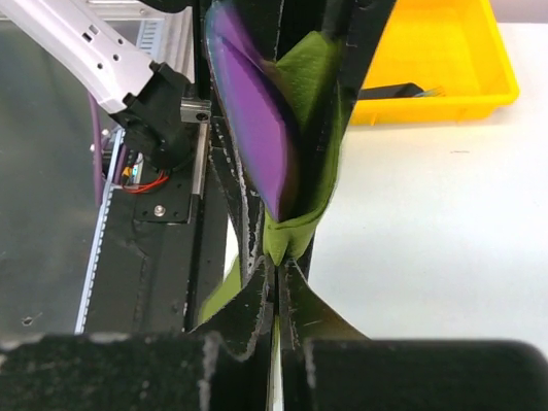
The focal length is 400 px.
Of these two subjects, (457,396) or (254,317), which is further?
(254,317)

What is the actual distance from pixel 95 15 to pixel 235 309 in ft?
1.324

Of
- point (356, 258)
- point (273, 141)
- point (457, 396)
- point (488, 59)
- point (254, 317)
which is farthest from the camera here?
point (488, 59)

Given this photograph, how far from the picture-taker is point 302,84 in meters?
0.111

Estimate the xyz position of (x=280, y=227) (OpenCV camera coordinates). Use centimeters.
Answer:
(0.2, 0.7, 12.2)

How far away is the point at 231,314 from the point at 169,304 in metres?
0.416

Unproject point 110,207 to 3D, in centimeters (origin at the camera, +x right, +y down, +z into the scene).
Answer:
(-21.5, 0.3, 53.3)

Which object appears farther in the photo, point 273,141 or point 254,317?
point 273,141

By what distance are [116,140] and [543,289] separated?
1.935 feet

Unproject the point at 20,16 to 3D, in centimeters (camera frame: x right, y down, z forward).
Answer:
(-22.8, -16.9, 36.8)

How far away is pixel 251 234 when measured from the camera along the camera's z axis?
0.138 m

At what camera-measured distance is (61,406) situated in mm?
31

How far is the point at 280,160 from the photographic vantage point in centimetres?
11.2

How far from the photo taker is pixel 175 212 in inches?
20.56

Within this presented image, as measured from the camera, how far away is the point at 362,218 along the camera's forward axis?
20.37 inches

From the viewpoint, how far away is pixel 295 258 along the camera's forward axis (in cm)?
13.6

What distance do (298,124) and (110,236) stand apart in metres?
0.461

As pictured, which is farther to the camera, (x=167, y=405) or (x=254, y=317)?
(x=254, y=317)

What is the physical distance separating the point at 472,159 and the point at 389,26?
0.255 m

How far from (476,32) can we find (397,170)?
0.255 m

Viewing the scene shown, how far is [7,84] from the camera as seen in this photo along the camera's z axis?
630mm

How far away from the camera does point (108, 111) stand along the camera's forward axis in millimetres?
434

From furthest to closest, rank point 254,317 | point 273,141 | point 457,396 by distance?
1. point 273,141
2. point 254,317
3. point 457,396
